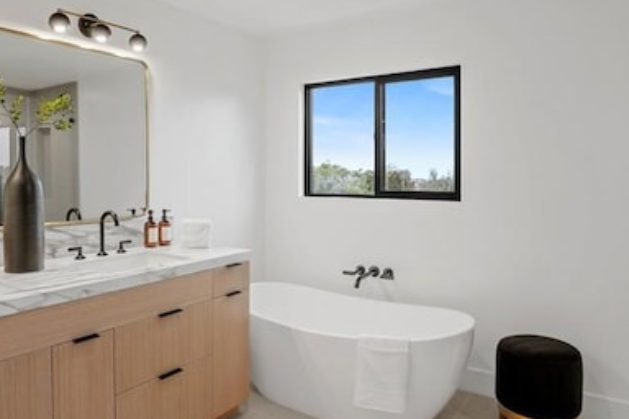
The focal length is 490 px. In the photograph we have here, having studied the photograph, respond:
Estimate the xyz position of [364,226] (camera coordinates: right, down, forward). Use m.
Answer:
(0.35, 0.12, 3.72)

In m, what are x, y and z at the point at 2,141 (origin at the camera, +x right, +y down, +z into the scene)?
(-1.52, -0.33, 2.21)

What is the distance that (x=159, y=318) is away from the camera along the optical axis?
7.51 ft

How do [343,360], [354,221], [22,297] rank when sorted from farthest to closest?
1. [354,221]
2. [343,360]
3. [22,297]

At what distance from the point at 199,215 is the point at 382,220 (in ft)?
4.32

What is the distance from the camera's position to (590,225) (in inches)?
119

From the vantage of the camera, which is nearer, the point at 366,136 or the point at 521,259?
the point at 521,259

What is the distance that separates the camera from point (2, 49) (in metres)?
2.17

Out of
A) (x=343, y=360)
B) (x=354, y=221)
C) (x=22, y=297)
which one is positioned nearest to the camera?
(x=22, y=297)

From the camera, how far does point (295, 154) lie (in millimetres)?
3987

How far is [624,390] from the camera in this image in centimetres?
301

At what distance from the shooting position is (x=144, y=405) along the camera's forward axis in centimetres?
223

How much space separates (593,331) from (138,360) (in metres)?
2.52

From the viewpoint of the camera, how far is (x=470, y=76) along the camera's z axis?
330cm

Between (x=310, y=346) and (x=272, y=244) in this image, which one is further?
(x=272, y=244)

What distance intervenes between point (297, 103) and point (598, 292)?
2.36m

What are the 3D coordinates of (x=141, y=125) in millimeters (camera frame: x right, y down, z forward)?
(-1079, -526, 2932)

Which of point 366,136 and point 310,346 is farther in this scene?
point 366,136

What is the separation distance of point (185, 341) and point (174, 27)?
202 centimetres

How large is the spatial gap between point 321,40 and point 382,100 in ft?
2.23

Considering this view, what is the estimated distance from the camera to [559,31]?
3.02m

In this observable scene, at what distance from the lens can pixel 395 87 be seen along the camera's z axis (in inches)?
145

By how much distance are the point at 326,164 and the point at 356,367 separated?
177 cm
